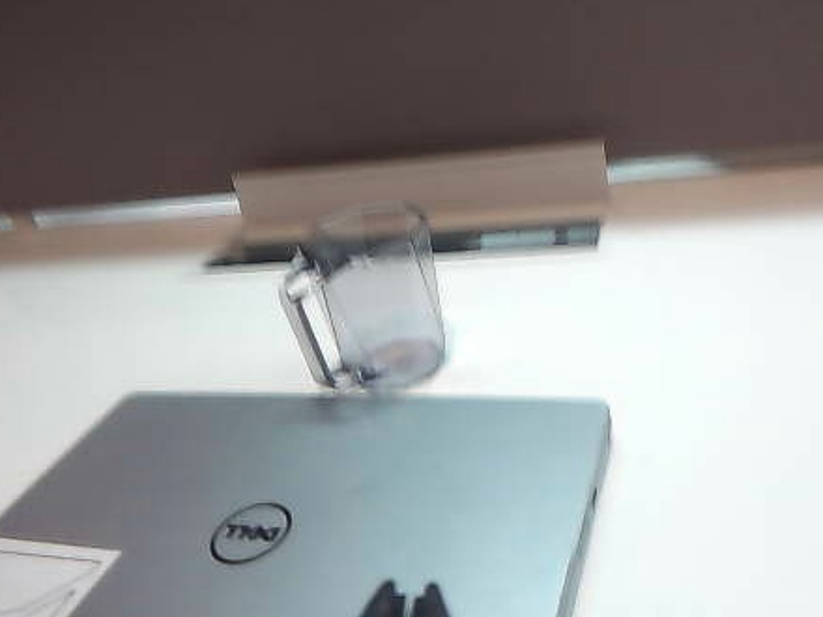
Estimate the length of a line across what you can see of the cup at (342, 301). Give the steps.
Physical size ≈ 9.4 cm
Opposite edges: (284, 310), (436, 289)
Size in the image = √((436 - 284)² + (310 - 289)²) = 153 px
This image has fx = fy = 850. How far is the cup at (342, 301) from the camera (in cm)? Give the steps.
Depth = focal length · physical size / size in the image = 850 · 9.4 / 153 = 52.2 cm
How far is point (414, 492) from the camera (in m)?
0.43
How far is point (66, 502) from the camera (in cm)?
47.3
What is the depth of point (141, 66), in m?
0.83
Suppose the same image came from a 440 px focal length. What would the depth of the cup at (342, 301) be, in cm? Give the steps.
Depth = focal length · physical size / size in the image = 440 · 9.4 / 153 = 27.0 cm
